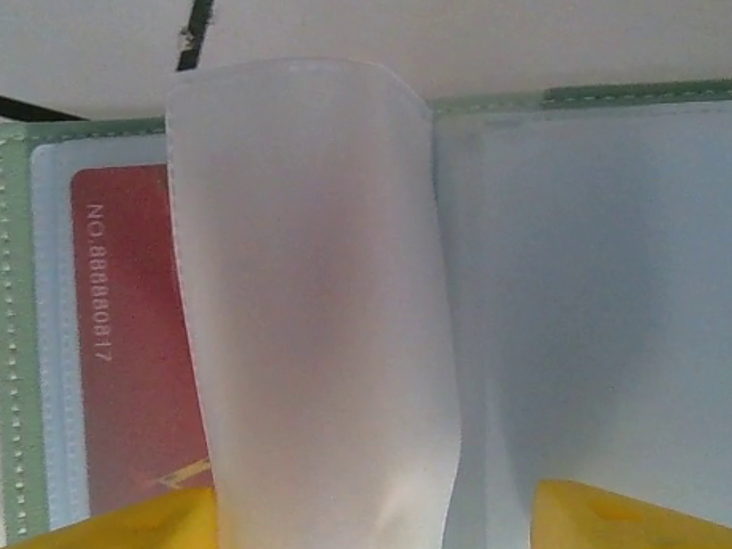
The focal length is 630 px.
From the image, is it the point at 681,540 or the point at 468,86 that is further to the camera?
the point at 468,86

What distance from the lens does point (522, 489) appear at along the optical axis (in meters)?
0.100

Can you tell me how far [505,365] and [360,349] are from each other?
0.081ft

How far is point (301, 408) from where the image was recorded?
0.091 m

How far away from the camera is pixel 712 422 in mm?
95

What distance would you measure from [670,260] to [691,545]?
4.3 cm

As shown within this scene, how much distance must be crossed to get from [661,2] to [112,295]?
105 mm

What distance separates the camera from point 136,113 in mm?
120

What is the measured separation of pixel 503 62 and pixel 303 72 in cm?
4.0

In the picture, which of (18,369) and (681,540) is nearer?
(681,540)

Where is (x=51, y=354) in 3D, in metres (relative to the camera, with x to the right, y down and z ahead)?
(-0.057, 0.014, 0.113)

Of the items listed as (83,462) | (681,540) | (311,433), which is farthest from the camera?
(83,462)

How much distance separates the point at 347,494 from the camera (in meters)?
0.091

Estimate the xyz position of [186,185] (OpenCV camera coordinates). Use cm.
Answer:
(-2.6, -1.3, 9.2)

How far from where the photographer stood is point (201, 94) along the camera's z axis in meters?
0.091

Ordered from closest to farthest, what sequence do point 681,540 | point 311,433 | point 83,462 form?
point 681,540
point 311,433
point 83,462

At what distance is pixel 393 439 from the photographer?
3.66 inches

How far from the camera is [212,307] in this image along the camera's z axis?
0.092 metres

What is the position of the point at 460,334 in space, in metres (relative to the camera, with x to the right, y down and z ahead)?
(0.015, 0.010, 0.101)

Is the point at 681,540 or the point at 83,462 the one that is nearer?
the point at 681,540

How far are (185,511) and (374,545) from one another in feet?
0.096

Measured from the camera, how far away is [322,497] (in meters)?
0.091

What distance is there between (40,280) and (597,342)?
9.6 centimetres
